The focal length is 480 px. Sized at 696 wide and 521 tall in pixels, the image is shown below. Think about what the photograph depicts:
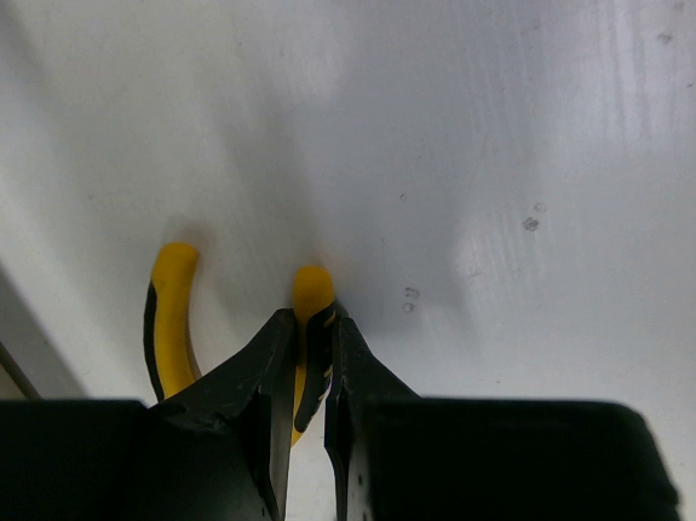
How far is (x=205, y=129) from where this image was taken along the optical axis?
128 mm

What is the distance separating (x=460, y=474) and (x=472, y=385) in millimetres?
133

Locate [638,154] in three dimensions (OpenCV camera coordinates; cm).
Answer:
(7.3, -2.7, 12.1)

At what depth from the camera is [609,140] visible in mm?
120

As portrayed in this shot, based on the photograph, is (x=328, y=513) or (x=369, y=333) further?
(x=328, y=513)

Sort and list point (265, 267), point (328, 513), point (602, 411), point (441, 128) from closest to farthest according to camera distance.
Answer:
1. point (602, 411)
2. point (441, 128)
3. point (265, 267)
4. point (328, 513)

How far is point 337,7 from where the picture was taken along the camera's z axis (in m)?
0.113

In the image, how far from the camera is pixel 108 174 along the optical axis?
0.136 meters

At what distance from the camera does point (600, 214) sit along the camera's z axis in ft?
0.421

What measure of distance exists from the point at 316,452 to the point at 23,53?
0.513ft

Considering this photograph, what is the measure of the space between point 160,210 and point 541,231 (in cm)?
10.9

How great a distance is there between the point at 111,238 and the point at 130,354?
4.5 centimetres

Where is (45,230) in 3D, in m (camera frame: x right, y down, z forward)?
(-0.095, -0.010, 0.146)

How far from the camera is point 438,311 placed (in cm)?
14.6

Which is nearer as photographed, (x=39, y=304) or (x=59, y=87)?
(x=59, y=87)

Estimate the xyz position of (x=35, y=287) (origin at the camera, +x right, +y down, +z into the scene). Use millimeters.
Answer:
(-105, 9, 156)

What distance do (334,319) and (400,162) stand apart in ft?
0.163

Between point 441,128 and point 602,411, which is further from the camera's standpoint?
point 441,128

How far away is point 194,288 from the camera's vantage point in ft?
0.493

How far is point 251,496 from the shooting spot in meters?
0.067

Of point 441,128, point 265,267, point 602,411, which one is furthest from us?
point 265,267

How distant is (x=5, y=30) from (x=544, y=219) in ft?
0.493

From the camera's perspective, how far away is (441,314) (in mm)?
146
